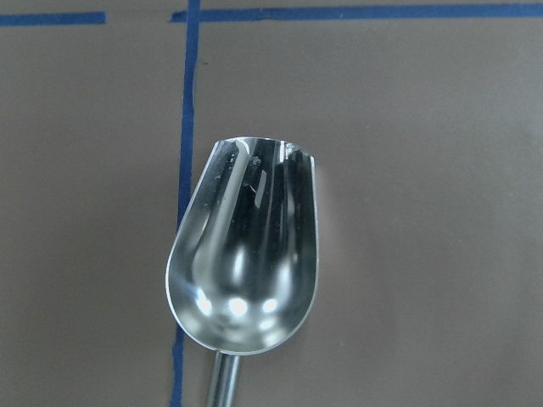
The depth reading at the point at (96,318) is 12.1 inches.
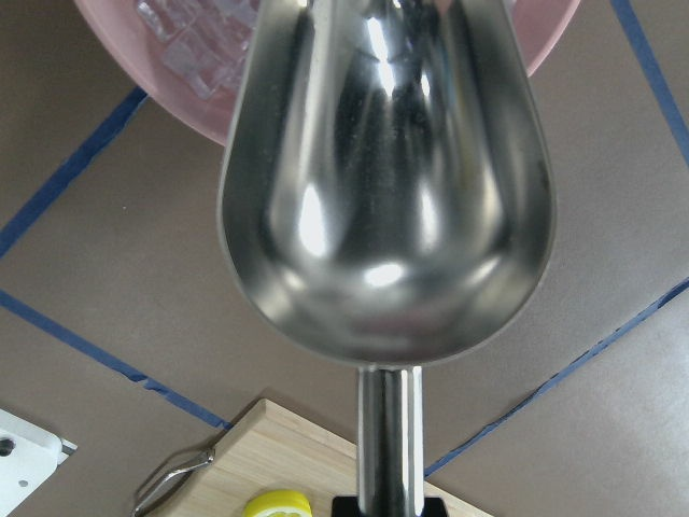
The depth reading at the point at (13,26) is 9.5 inches.
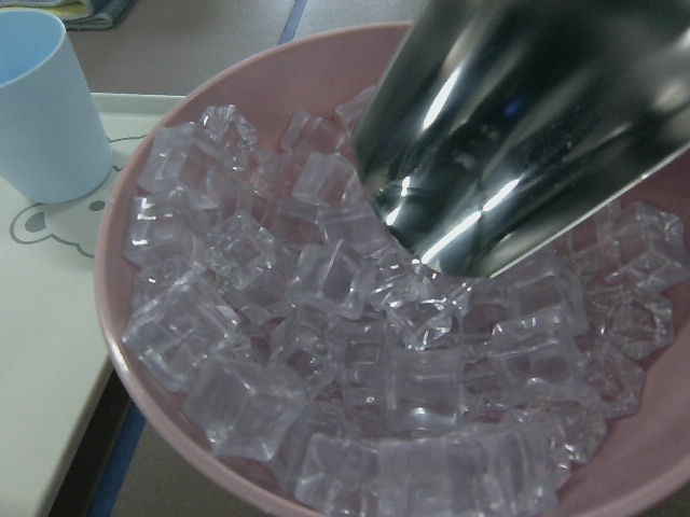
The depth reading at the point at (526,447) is 5.3 inches.
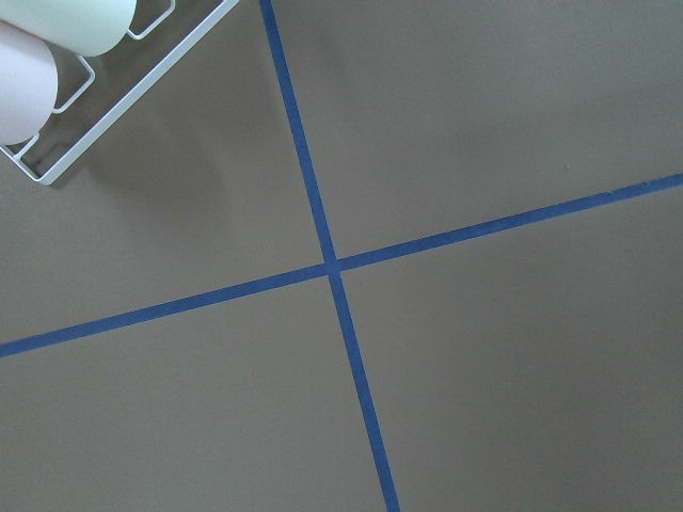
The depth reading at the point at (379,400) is 15.0 inches.
